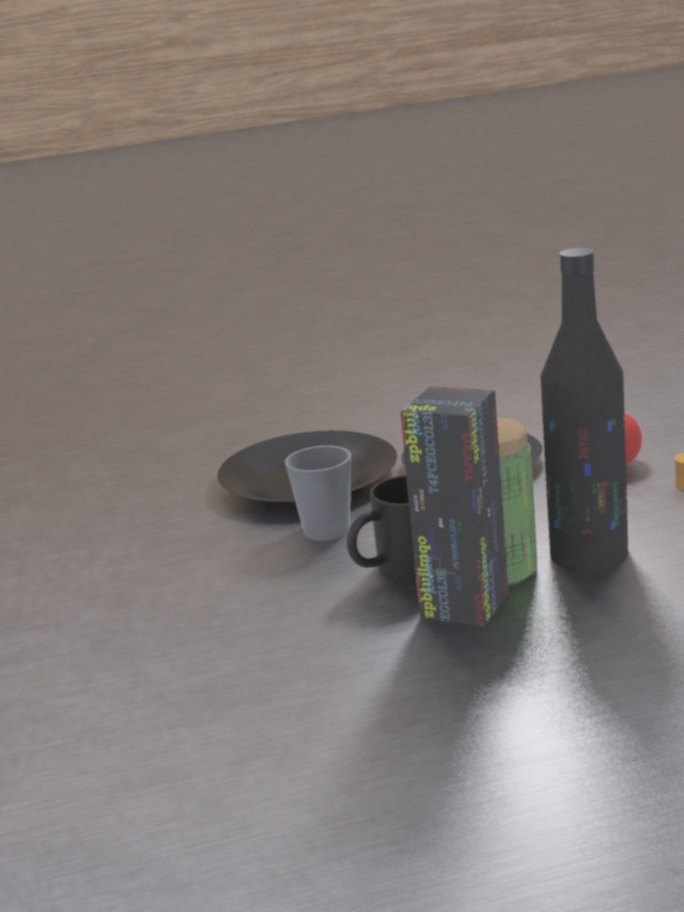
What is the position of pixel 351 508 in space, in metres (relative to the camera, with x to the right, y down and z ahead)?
(0.010, 0.057, 1.444)

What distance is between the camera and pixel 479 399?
113.0cm

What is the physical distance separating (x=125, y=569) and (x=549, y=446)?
45.9 centimetres

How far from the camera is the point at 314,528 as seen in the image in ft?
4.492

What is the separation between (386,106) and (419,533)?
3.624 metres

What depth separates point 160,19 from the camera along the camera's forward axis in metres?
4.268

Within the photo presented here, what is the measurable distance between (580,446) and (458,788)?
373mm

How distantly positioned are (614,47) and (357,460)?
11.760 feet

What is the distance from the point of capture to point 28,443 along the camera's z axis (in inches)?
68.87

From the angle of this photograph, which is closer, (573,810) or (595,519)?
(573,810)

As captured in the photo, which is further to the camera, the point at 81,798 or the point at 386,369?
the point at 386,369

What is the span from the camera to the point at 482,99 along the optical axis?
448.5cm

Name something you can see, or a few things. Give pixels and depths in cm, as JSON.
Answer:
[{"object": "plate", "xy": [269, 472], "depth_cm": 155.4}, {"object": "box", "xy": [456, 503], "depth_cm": 113.4}]

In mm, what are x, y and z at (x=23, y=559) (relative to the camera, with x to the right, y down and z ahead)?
(-343, 112, 1410)

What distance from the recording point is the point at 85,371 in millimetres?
2026

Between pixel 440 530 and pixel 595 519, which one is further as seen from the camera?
pixel 595 519

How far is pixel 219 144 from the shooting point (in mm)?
4150

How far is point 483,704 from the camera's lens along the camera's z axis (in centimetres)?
105.7
